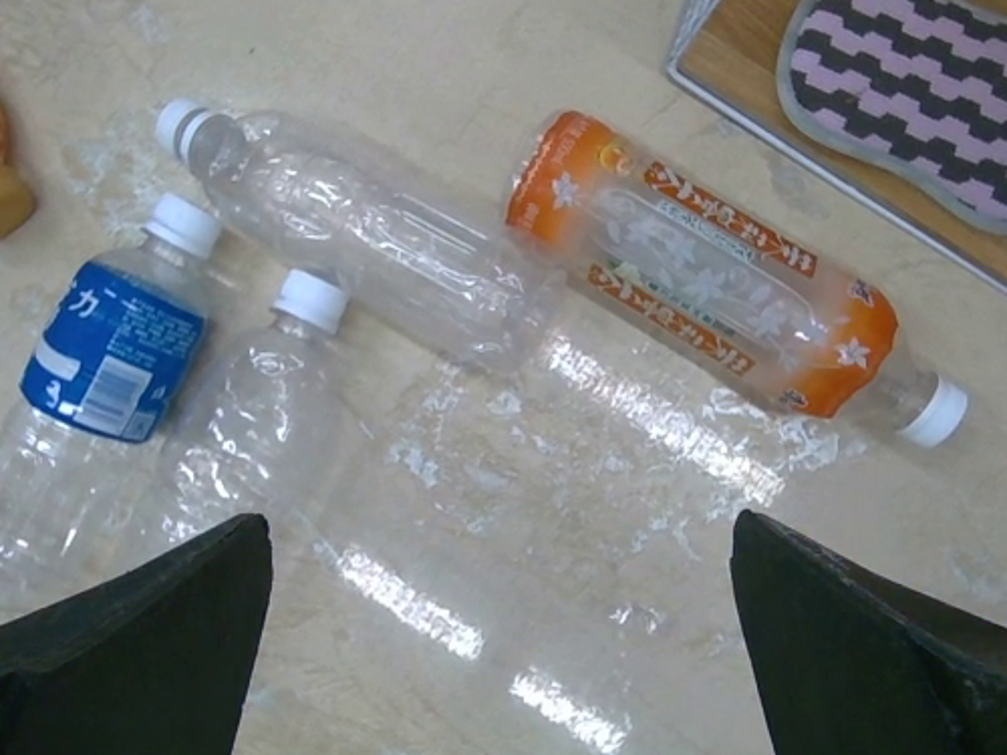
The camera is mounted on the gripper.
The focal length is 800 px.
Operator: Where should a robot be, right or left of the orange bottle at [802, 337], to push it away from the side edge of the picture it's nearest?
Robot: right
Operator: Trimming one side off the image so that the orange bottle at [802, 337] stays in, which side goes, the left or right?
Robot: left
